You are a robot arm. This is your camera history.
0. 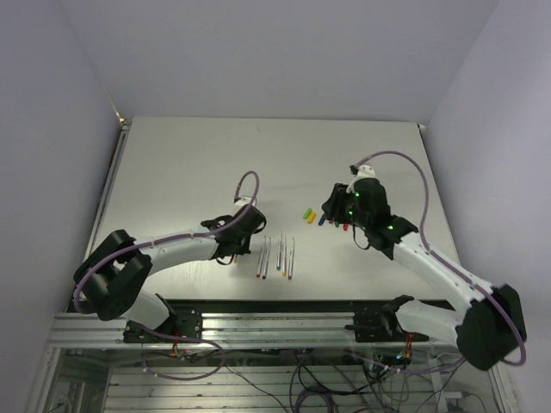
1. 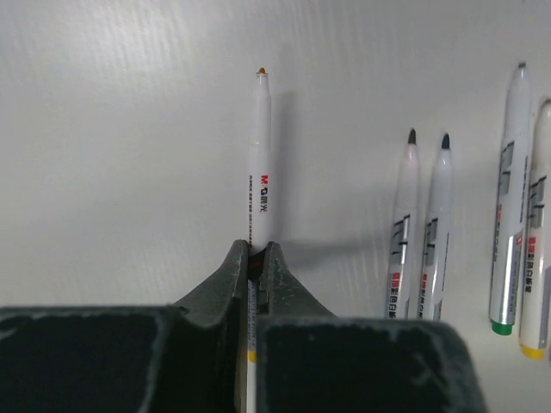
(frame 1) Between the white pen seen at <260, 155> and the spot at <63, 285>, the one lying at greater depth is the spot at <63, 285>.
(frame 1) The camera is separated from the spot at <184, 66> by 15 cm.
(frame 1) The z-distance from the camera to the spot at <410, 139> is 15 cm.
